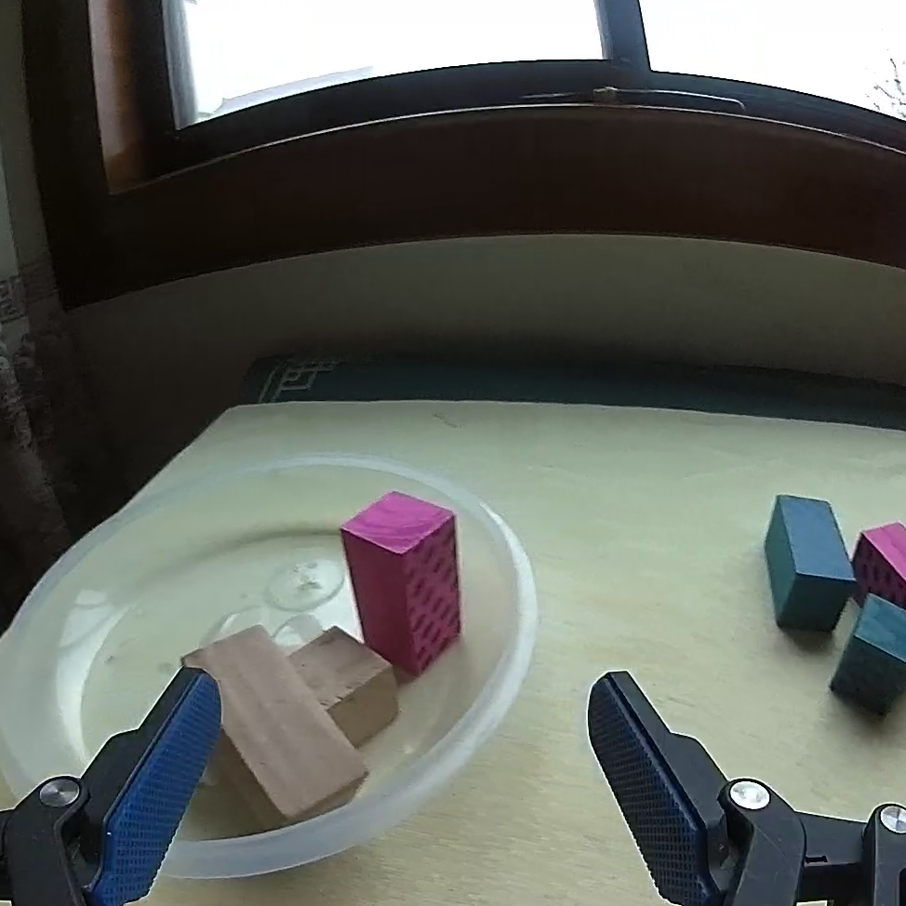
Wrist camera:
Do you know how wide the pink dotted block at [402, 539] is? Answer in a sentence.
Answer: My estimate is 0.038 metres.
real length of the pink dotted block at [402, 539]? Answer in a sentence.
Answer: I'd put the pink dotted block at [402, 539] at 0.069 metres.
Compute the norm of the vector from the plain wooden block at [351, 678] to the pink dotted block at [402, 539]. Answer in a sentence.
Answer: I'd say 0.048 metres.
